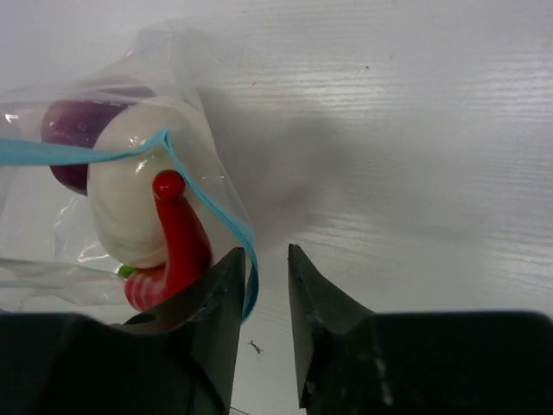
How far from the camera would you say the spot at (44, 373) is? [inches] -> 1.2 in.
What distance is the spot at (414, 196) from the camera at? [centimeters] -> It's roughly 19.8 cm from the lens.
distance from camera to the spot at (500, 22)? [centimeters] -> 16.4 cm or so.
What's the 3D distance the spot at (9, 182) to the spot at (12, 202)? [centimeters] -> Straight line: 2.1 cm.
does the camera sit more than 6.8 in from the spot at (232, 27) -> yes
